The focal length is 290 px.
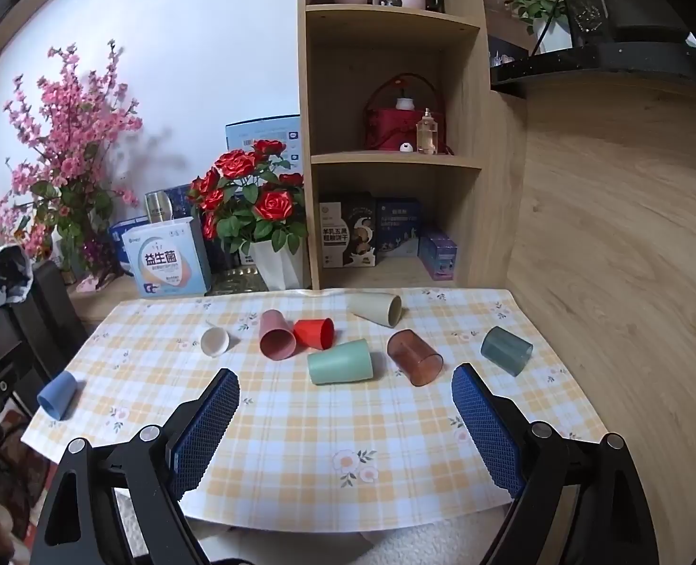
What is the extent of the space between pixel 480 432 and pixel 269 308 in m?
0.67

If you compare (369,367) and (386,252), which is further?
(386,252)

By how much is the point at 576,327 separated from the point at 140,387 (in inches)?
35.21

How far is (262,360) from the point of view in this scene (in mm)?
545

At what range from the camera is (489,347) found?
0.51 metres

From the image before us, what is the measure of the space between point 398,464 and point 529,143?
741mm

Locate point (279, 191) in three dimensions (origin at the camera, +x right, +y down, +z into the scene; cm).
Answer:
(-14.9, -20.3, 61.6)

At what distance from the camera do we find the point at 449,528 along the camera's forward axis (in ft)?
0.83

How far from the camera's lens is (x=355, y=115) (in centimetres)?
83.7

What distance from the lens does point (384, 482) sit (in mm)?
324

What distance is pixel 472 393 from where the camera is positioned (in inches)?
3.64

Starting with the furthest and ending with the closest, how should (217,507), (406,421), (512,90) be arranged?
1. (512,90)
2. (406,421)
3. (217,507)

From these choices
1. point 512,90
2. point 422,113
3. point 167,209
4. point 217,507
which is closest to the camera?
point 217,507

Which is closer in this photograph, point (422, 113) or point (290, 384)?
point (290, 384)

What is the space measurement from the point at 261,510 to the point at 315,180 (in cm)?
65.5

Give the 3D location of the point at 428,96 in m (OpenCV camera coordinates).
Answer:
(0.262, -0.604, 0.785)

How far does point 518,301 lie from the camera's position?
27.43 inches

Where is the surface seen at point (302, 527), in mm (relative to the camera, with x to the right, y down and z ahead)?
(-55, 301, 265)

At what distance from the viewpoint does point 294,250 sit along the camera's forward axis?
2.092ft

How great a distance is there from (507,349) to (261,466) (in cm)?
46.2

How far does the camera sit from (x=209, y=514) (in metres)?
0.26

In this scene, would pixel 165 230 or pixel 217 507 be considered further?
pixel 165 230

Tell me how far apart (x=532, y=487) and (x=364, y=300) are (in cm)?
59.3
